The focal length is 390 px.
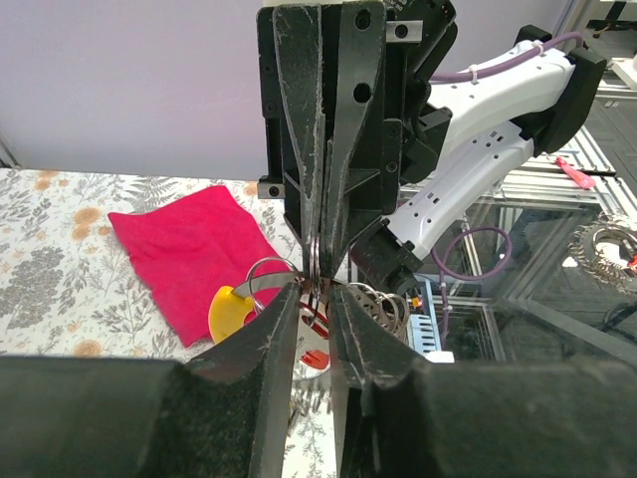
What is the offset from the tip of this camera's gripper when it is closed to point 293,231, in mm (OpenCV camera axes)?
(-10, -25, 46)

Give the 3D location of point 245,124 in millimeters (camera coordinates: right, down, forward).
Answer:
(-146, -230, 744)

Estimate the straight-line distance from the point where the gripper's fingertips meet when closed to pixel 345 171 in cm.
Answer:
4.9

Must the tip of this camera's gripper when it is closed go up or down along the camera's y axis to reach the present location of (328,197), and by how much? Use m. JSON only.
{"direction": "up", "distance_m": 0.036}

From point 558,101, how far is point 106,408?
49.1 cm

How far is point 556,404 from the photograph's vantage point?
0.03 m

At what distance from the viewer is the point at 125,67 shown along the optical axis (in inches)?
26.16

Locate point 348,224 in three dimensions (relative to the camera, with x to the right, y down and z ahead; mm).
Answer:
(13, -9, 187)

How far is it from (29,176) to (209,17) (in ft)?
1.61

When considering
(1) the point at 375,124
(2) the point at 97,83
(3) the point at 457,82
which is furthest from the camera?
(2) the point at 97,83

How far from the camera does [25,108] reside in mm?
728

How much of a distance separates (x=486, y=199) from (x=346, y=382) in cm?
80.0

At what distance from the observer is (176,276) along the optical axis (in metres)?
0.59

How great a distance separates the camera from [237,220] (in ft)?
2.25

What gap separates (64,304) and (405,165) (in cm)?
55.3

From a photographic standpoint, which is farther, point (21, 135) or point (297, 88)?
point (21, 135)

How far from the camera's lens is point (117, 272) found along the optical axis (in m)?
0.62

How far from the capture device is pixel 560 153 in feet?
2.92

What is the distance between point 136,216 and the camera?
670 millimetres

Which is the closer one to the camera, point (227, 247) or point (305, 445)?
point (305, 445)

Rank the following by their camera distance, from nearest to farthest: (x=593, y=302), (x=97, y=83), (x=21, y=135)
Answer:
(x=593, y=302) < (x=97, y=83) < (x=21, y=135)

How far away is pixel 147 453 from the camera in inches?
1.14

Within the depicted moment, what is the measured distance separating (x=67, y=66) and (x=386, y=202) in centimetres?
72.3

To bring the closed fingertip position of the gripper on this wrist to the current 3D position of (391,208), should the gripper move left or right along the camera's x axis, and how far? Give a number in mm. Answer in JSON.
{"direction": "right", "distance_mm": 41}

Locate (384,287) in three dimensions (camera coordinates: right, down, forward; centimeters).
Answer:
(8.1, 5.5, 49.5)

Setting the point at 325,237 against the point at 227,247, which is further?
the point at 227,247

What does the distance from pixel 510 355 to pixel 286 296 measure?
54.6 cm
